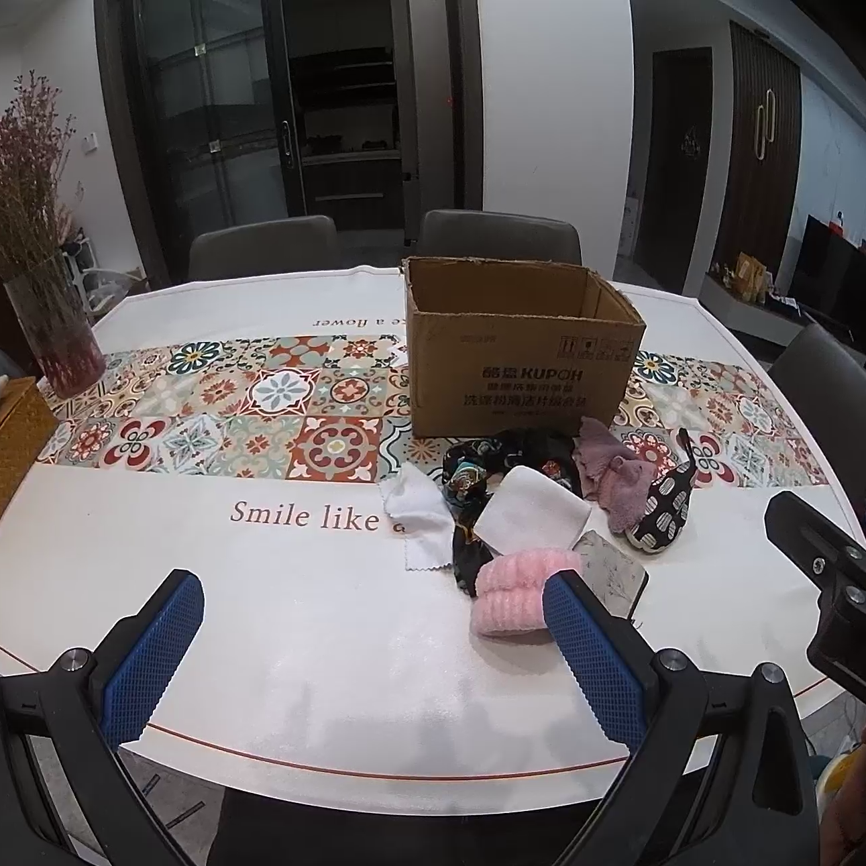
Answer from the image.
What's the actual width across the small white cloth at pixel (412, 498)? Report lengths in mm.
45mm.
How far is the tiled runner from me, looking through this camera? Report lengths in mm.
508mm.
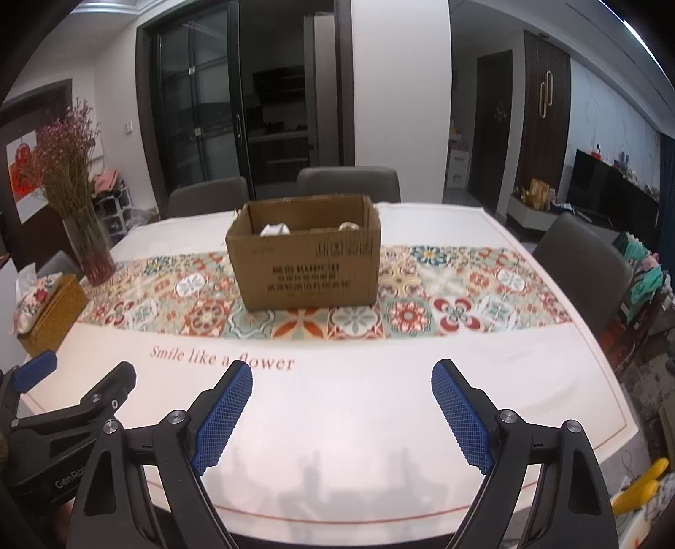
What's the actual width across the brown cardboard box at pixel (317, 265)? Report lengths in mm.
230mm.
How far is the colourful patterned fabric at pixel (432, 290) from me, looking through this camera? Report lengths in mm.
489mm.
